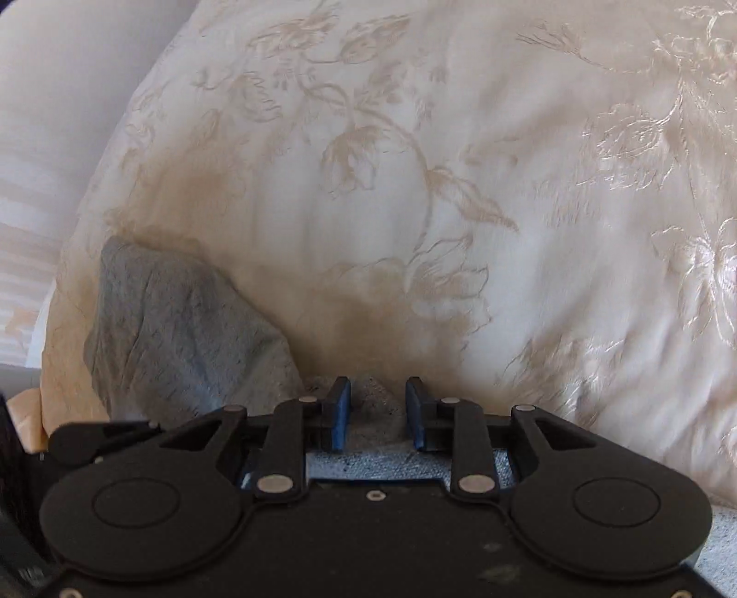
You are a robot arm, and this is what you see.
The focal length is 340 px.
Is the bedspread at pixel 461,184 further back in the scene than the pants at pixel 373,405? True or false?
True
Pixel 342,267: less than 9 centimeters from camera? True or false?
False
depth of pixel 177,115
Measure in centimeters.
Its depth is about 29.9 centimeters.
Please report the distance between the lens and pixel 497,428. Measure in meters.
About 0.086 meters from the camera.
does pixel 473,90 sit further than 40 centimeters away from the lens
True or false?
False
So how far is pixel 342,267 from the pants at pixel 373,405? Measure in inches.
Roughly 3.0 inches.
